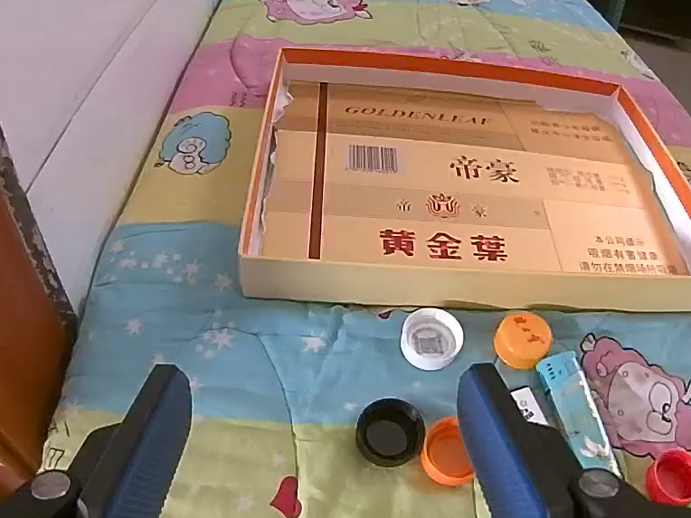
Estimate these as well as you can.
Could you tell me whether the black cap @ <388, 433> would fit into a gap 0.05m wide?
Yes.

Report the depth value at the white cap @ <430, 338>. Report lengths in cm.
About 27.4cm.

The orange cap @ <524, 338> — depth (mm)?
It's 263mm away.

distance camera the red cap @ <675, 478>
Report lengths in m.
Approximately 0.214m.

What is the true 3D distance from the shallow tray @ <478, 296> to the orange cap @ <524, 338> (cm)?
About 3.3cm, straight-line.

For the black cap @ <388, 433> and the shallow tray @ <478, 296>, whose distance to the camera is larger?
It would be the shallow tray.

